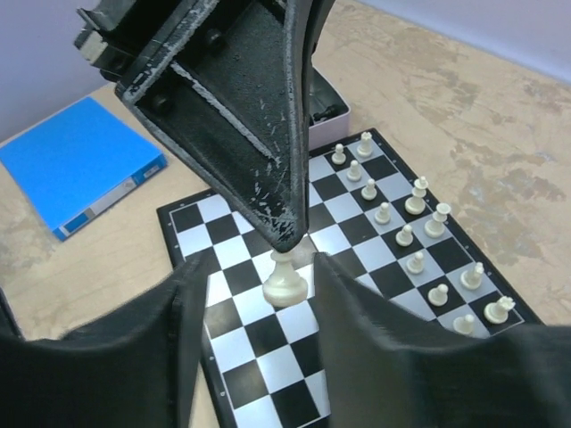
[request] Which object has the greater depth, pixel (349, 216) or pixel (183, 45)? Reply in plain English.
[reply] Pixel (349, 216) is further.
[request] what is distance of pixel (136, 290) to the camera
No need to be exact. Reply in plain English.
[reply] Around 16 inches.
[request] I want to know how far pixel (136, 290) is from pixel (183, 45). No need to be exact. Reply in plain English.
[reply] Close to 13 inches.
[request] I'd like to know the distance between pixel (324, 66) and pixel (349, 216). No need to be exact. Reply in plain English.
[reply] Around 12 inches.
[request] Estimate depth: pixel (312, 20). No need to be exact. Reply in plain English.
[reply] Around 6 inches.
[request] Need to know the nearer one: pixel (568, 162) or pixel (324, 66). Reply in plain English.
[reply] Should be pixel (568, 162).
